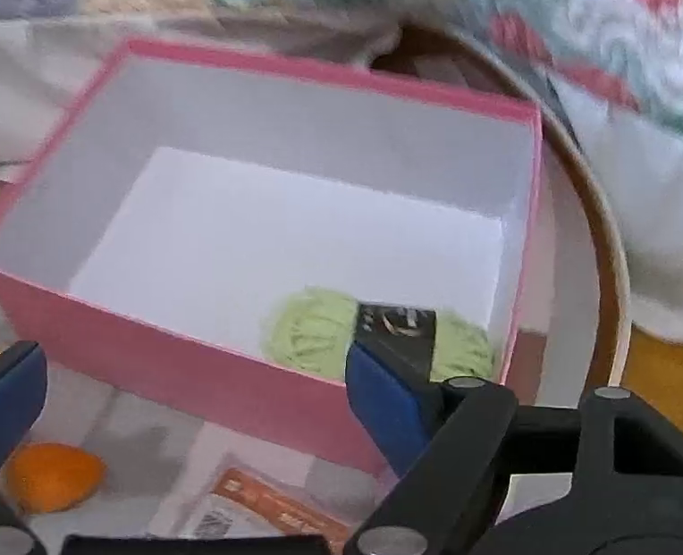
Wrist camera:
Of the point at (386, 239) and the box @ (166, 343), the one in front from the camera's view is the box @ (166, 343).
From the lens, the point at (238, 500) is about thirty-three centimetres away.
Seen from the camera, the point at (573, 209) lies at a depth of forty-one centimetres.
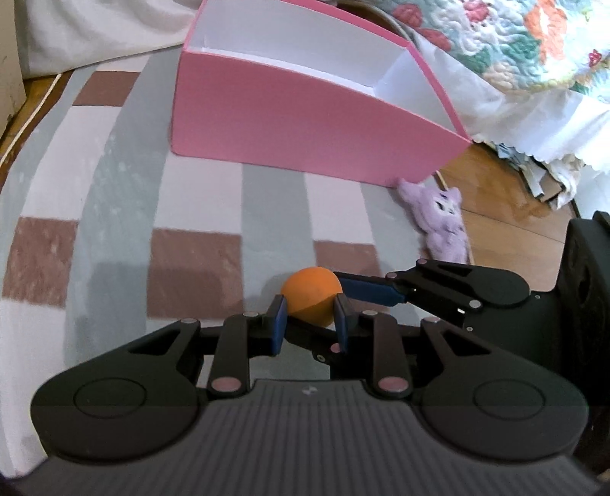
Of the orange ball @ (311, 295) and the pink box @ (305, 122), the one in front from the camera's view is the orange ball.
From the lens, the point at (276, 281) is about twenty-two centimetres away.
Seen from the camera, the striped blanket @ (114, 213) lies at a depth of eighteen centimetres.
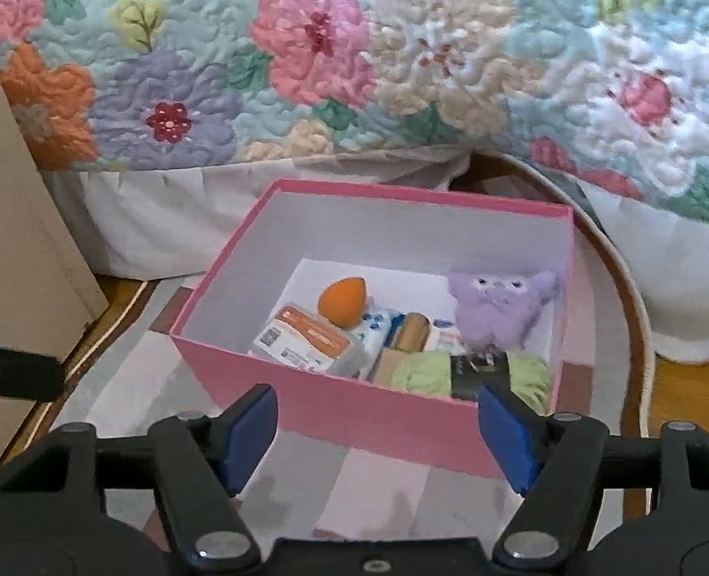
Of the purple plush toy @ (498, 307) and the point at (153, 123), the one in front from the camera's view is the purple plush toy @ (498, 307).
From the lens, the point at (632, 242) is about thirty-nine centimetres away.
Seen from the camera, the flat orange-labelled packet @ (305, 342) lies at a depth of forty-three centimetres.
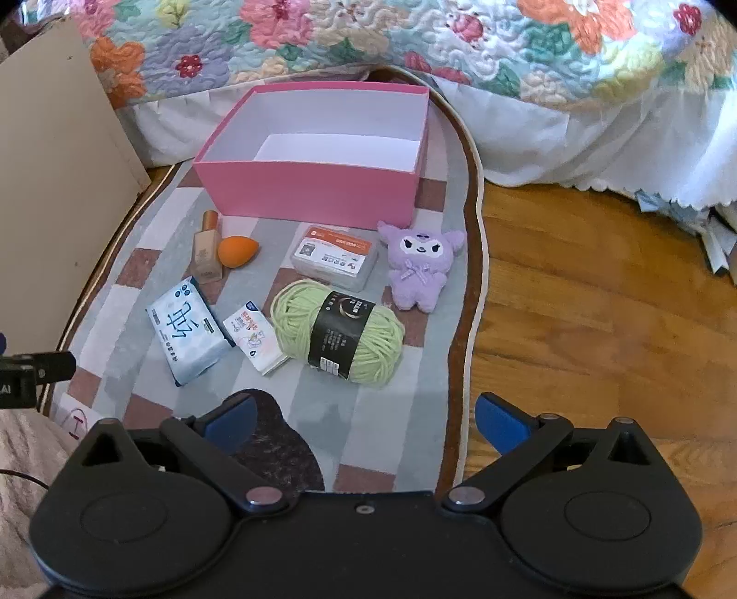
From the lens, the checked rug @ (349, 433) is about thirty-two centimetres away.
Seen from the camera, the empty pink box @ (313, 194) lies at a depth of thirty-nine centimetres.
